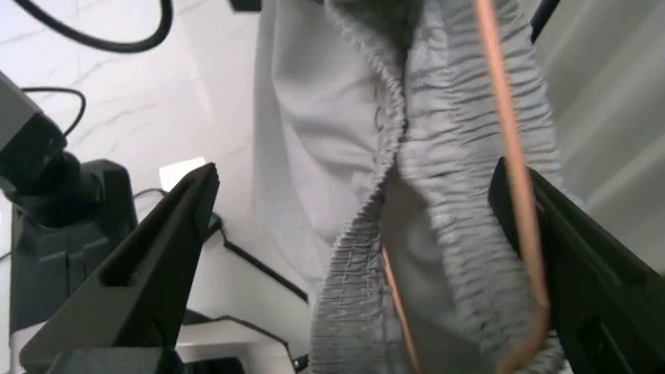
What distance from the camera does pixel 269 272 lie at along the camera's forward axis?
111.6 cm

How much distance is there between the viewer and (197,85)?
4.807 feet

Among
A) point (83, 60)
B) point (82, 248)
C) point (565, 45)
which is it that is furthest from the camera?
point (83, 60)

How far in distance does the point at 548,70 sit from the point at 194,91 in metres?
1.285

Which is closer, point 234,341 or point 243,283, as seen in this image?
point 234,341

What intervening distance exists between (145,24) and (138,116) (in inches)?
22.20

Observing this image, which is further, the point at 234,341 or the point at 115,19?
the point at 115,19

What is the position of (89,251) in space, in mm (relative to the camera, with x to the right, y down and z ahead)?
(-318, 83, 461)

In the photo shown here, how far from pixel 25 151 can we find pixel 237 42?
1.392 meters

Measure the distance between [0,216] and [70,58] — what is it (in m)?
0.745

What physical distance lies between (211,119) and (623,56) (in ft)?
4.378

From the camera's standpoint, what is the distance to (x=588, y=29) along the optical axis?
1015mm

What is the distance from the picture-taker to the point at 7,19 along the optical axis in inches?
63.25

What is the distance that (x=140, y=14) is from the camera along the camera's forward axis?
1671mm

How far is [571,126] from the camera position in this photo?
121.0 centimetres

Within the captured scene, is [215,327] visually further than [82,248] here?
Yes

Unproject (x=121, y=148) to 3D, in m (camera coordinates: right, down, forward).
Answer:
(-0.771, -0.140, 1.295)

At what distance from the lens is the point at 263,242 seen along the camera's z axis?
3.802 feet

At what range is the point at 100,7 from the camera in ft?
5.529

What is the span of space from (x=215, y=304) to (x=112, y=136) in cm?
76.0

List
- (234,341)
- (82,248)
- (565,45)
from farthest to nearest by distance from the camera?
(565,45)
(234,341)
(82,248)

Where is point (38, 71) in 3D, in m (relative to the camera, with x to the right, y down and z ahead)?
(-1.232, -0.485, 1.462)

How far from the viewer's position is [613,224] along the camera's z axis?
1109 mm
